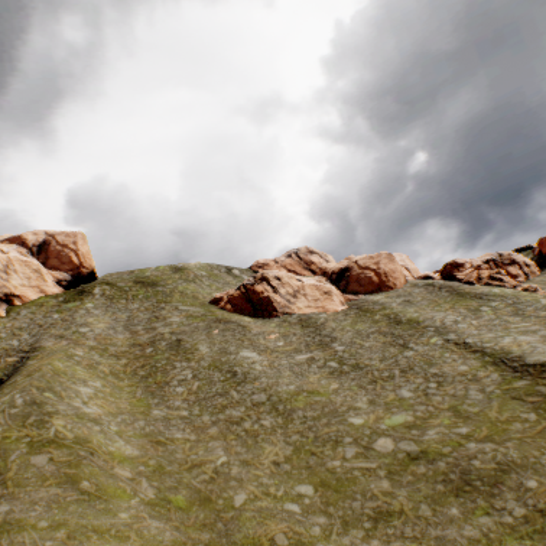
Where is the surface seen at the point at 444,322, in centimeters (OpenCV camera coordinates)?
(1590, 477, 4259)

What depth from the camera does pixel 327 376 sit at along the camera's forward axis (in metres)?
37.5

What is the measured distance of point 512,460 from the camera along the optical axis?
75.9 ft

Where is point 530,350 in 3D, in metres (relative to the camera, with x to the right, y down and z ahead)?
(18.40, 5.62, 32.59)

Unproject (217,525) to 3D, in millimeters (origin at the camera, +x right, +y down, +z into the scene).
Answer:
(-2678, 12238, 22011)

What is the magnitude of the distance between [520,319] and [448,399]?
15.0m

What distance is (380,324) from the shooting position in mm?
46139

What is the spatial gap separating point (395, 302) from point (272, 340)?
49.1ft

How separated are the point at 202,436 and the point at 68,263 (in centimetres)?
5165

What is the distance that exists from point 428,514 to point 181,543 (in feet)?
37.4

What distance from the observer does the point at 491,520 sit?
19.9 meters

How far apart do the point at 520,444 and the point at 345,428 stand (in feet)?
32.5

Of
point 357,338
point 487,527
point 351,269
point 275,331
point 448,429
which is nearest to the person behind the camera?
point 487,527

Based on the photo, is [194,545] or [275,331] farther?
[275,331]

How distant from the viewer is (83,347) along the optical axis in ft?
156

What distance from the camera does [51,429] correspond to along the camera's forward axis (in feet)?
90.2

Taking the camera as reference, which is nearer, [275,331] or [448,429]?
[448,429]

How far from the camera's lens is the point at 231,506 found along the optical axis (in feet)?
76.4

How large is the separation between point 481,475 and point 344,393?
12367mm

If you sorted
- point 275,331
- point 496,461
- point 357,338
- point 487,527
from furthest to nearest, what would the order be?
point 275,331 > point 357,338 > point 496,461 > point 487,527

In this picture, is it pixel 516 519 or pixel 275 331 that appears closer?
pixel 516 519

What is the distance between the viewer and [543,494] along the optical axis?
66.9 feet

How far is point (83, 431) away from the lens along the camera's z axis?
91.2ft
